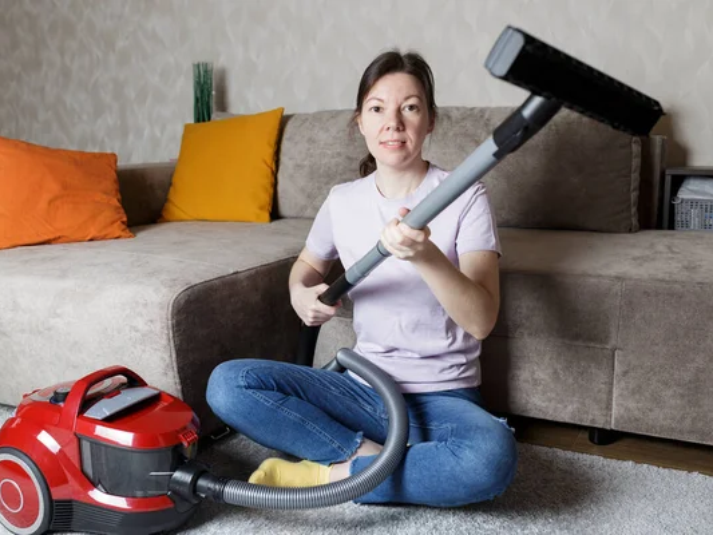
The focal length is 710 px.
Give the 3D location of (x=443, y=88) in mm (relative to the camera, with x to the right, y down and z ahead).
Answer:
(352, -722, 2885)

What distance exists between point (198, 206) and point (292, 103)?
2.92ft

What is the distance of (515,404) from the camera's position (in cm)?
173

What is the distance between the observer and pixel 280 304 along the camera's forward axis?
1829mm

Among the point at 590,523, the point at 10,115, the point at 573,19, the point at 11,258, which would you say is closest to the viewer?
the point at 590,523

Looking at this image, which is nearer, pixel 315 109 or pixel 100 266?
pixel 100 266

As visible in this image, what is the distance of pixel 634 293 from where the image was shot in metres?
1.57

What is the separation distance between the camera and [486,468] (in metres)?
1.24

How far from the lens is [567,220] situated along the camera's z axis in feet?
7.29

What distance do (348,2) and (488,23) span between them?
647mm

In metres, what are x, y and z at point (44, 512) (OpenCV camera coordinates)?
(-0.54, 0.43, 1.25)

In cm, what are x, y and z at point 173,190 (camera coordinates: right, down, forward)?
(-68, -29, 267)

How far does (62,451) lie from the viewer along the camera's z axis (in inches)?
48.3

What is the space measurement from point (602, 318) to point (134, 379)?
1.01 m

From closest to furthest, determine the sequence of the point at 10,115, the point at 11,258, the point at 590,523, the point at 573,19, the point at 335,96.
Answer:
1. the point at 590,523
2. the point at 11,258
3. the point at 573,19
4. the point at 335,96
5. the point at 10,115

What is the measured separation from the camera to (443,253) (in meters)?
1.28

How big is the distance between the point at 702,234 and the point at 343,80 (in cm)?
166

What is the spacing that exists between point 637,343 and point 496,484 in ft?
1.74

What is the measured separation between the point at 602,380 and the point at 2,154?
1820 mm

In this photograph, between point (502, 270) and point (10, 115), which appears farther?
point (10, 115)

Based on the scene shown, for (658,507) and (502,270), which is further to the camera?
(502,270)

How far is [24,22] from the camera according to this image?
4058 mm

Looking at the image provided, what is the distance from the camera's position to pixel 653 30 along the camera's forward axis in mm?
2493
